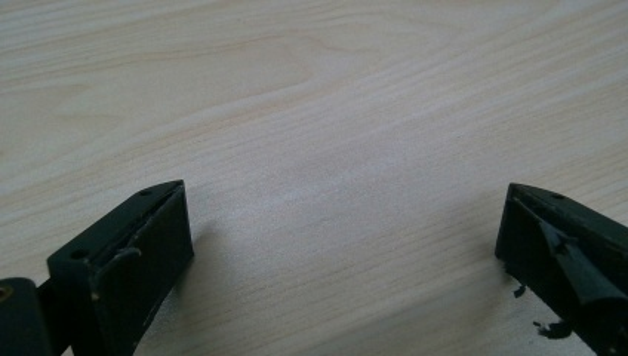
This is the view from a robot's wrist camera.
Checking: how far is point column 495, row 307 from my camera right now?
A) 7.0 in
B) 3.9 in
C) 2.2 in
B
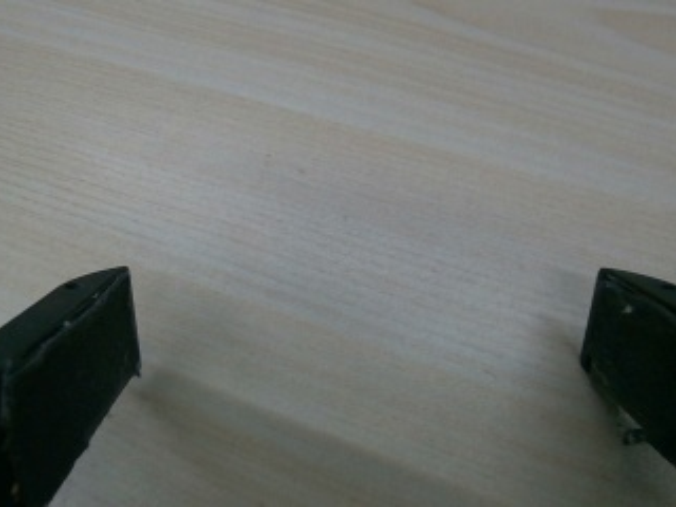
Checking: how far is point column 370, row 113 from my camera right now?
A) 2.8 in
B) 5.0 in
B
